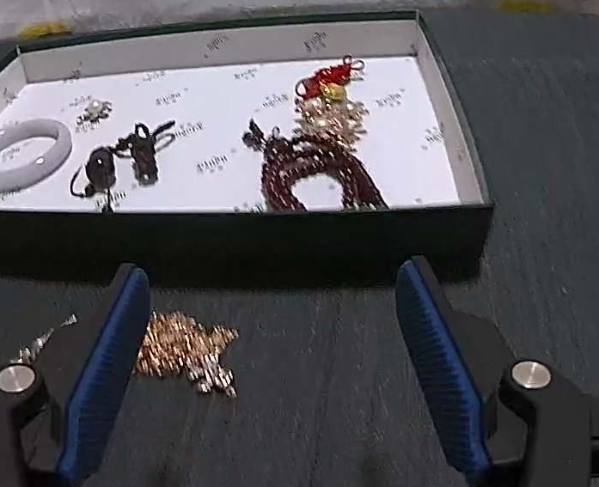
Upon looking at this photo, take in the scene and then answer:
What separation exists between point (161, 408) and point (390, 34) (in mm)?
290

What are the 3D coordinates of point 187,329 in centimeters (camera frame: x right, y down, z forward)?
(-4.3, 3.5, 20.4)

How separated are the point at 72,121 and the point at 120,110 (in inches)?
1.41

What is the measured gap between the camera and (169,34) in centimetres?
36.0

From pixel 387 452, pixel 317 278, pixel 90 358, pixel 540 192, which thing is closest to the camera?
pixel 90 358

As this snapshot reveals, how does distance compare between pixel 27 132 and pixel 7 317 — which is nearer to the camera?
pixel 7 317

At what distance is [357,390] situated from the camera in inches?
7.20

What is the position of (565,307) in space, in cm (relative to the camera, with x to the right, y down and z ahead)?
(10.8, 3.0, 19.6)

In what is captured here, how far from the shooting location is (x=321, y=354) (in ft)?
0.642

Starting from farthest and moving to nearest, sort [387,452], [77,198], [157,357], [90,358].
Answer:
[77,198]
[157,357]
[387,452]
[90,358]

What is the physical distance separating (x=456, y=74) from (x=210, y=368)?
251 millimetres

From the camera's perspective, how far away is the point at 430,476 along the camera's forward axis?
0.156 metres

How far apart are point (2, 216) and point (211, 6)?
1.323ft

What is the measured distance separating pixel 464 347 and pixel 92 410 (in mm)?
65

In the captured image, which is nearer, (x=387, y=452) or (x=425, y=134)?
(x=387, y=452)

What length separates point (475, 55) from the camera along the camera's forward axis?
34.9 centimetres

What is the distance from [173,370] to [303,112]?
166mm

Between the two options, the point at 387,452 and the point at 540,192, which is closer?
the point at 387,452

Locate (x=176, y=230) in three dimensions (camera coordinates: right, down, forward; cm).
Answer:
(-4.9, -0.5, 20.8)

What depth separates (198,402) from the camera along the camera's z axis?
184mm

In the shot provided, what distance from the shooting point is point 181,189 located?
0.271 metres

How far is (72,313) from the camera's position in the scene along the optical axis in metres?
0.215

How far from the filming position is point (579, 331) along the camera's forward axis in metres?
0.187
